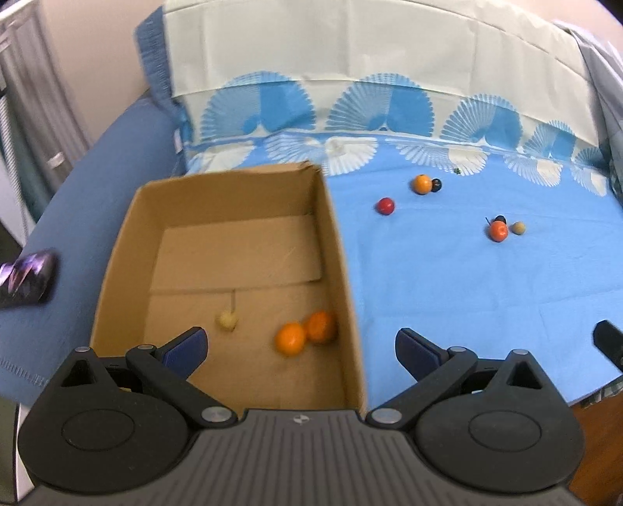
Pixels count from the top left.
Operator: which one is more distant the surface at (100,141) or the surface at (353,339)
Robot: surface at (100,141)
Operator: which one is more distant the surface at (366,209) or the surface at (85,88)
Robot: surface at (85,88)
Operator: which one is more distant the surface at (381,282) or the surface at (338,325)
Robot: surface at (381,282)
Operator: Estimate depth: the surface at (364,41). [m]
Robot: 0.489
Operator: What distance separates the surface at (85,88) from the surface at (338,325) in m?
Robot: 1.071
